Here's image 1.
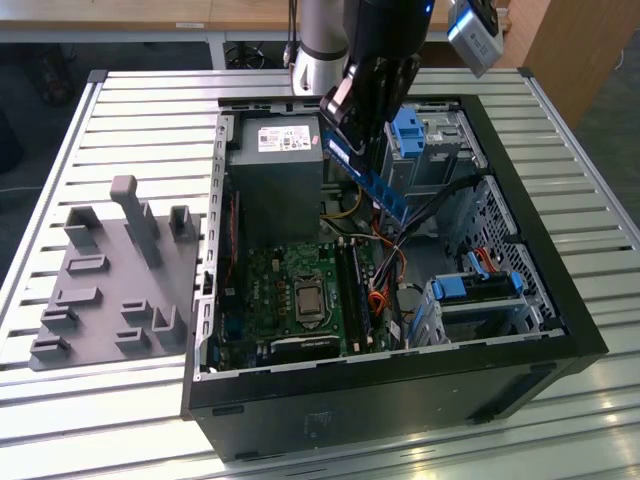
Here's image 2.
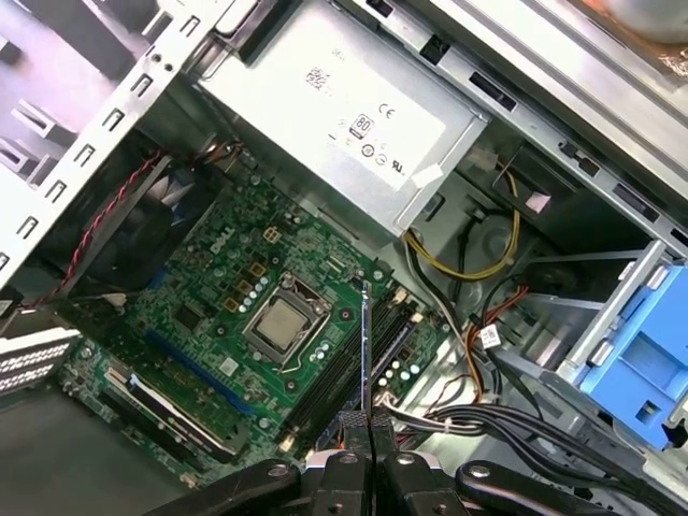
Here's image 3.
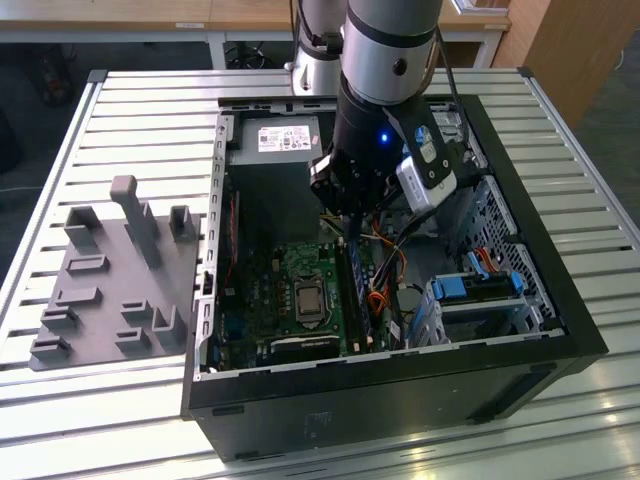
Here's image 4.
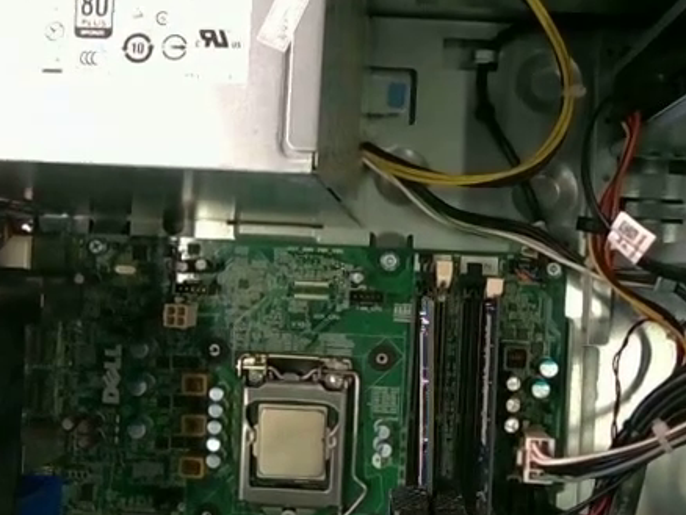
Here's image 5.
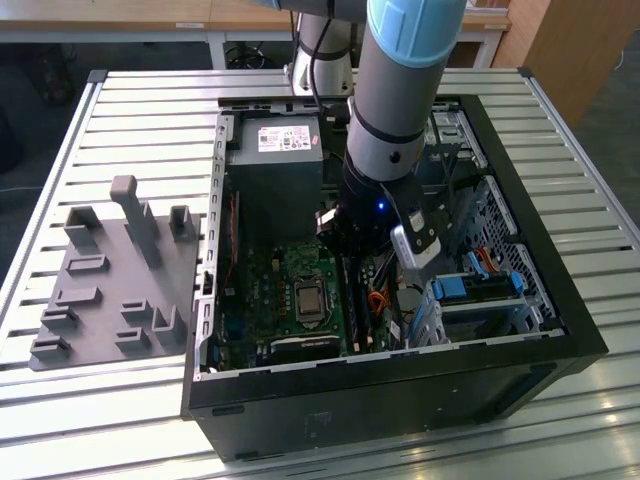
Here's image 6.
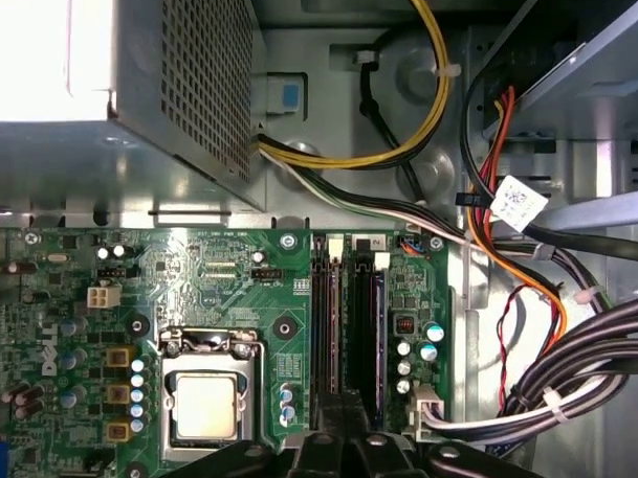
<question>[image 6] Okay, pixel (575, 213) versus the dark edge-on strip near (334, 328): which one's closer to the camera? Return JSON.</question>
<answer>{"value": "pixel (575, 213)"}</answer>
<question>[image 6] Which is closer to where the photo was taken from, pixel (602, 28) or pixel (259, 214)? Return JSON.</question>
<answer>{"value": "pixel (602, 28)"}</answer>
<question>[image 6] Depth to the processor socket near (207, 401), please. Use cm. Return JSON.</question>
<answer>{"value_cm": 19.9}</answer>
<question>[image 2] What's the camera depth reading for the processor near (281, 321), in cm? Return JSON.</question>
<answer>{"value_cm": 35.5}</answer>
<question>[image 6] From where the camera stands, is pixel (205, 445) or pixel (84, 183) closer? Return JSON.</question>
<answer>{"value": "pixel (84, 183)"}</answer>
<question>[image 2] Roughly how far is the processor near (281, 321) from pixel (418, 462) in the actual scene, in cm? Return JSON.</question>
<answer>{"value_cm": 25.5}</answer>
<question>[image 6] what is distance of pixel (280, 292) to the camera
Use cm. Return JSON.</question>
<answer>{"value_cm": 20.5}</answer>
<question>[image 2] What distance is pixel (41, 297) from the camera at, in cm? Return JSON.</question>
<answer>{"value_cm": 22.7}</answer>
